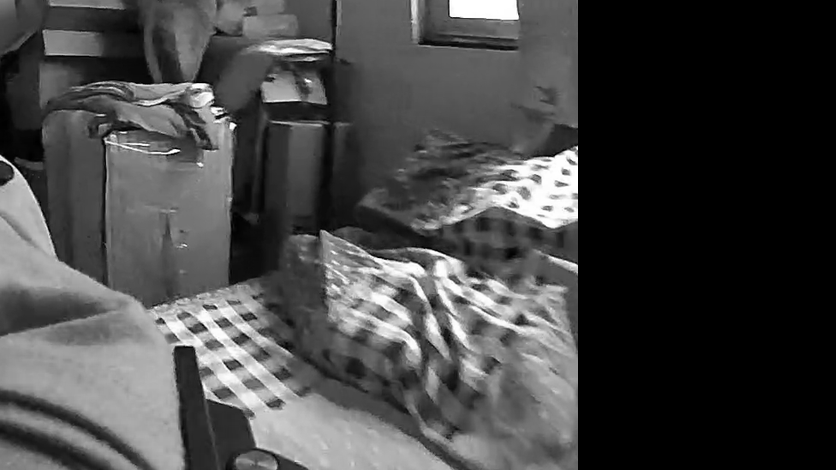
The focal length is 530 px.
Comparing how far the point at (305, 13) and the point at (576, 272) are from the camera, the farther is the point at (305, 13).
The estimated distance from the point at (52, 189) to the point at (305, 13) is 911 millimeters.
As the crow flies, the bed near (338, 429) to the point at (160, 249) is 767 millimeters.
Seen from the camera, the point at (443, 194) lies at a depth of 984 millimeters.
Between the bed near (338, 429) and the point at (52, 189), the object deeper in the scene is the point at (52, 189).
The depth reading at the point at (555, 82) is 974 millimeters.
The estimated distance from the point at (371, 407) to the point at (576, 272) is 349 millimeters.
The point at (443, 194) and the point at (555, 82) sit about 358 millimeters from each other.
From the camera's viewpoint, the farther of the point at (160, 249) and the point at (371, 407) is the point at (160, 249).
